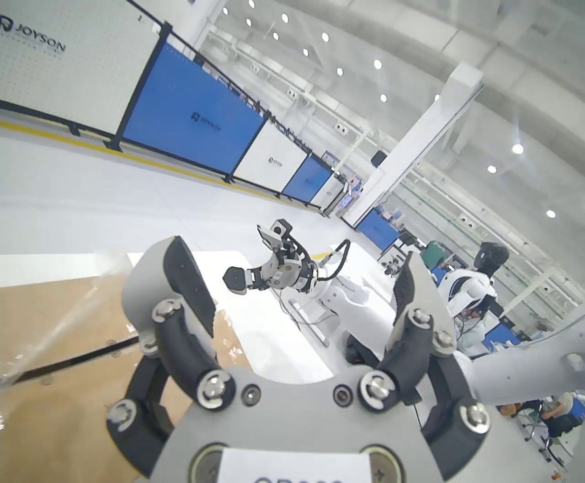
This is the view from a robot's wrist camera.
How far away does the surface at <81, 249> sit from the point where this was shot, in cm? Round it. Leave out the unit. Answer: 111
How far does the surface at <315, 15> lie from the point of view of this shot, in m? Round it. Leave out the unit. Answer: 5.57
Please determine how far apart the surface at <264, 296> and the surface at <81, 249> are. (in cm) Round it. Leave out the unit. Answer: 111
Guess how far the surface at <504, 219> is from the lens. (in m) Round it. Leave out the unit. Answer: 5.55
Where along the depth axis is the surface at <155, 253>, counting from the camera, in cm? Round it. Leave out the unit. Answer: 8
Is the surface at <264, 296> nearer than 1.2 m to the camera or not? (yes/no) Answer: Yes
